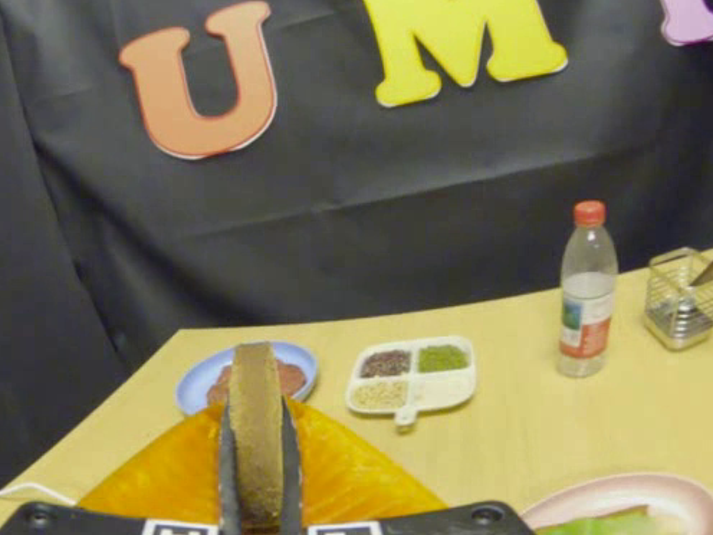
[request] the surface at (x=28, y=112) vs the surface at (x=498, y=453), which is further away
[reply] the surface at (x=28, y=112)
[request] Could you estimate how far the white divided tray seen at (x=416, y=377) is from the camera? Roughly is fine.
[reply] 0.58 meters
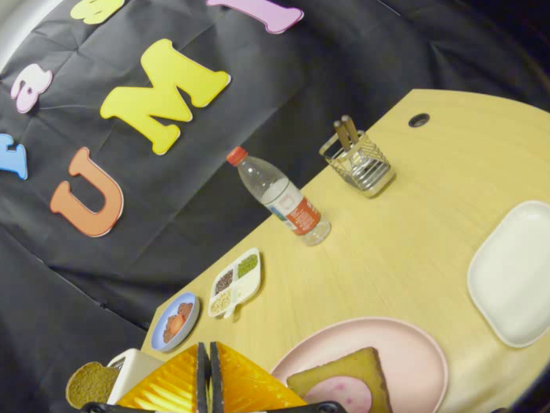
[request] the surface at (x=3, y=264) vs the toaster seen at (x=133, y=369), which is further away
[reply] the surface at (x=3, y=264)
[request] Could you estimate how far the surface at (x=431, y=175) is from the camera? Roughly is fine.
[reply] 0.36 meters
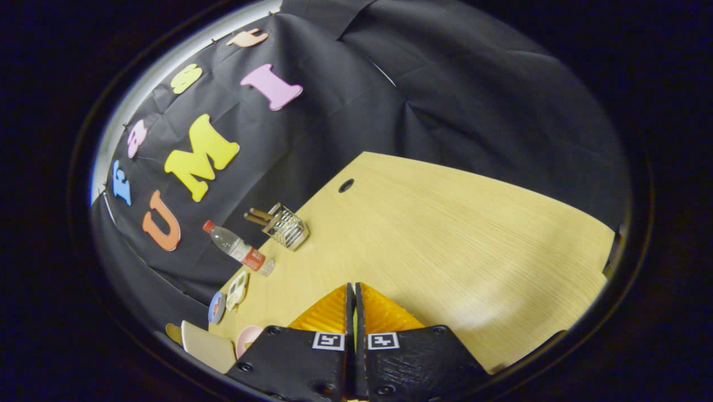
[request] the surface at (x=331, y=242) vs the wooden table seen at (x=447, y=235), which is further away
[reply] the surface at (x=331, y=242)
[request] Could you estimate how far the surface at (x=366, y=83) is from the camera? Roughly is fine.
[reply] 0.68 meters
